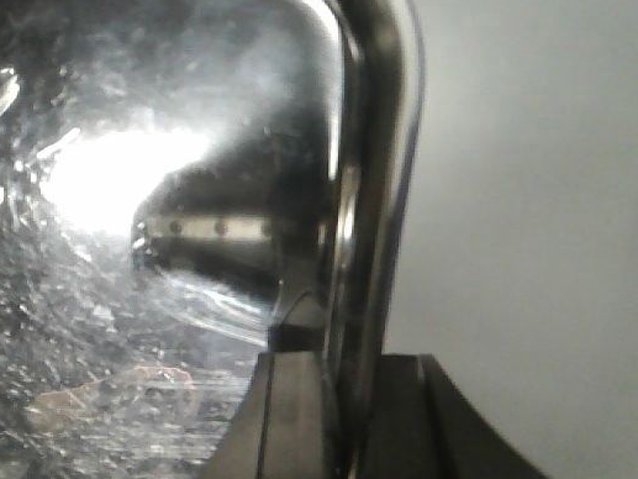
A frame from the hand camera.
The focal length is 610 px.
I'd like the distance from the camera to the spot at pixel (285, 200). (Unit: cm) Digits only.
14.9
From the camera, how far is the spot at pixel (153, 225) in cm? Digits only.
14.9
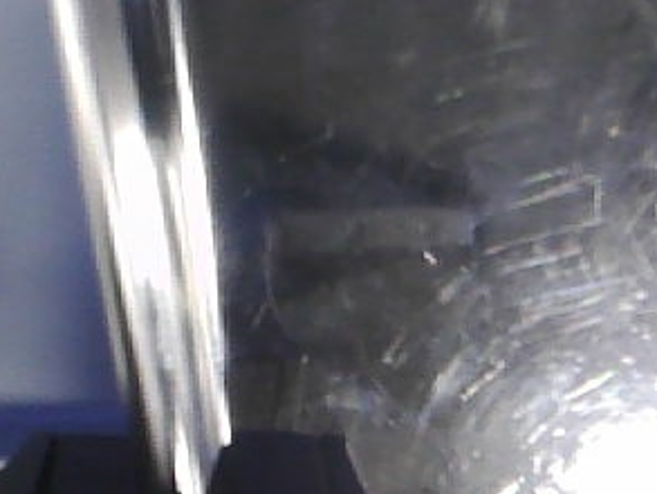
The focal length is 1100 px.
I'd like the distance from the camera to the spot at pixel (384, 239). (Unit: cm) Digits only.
15.4
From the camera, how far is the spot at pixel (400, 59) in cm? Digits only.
15.4
